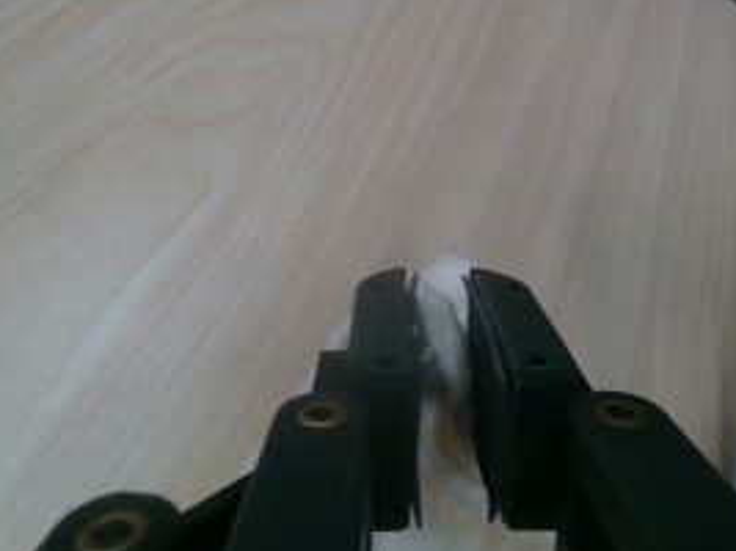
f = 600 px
1. What's the depth of pixel [301, 50] in this frame?
7.2 in.
2. What's the depth of pixel [379, 298] in this frame?
3.8 in.
3. What's the depth of pixel [34, 483] in this frame?
4.2 in.
4. What's the depth of pixel [376, 254] in this frame?
6.2 in.
5. What's the depth of pixel [106, 252] in this frame?
5.2 in.
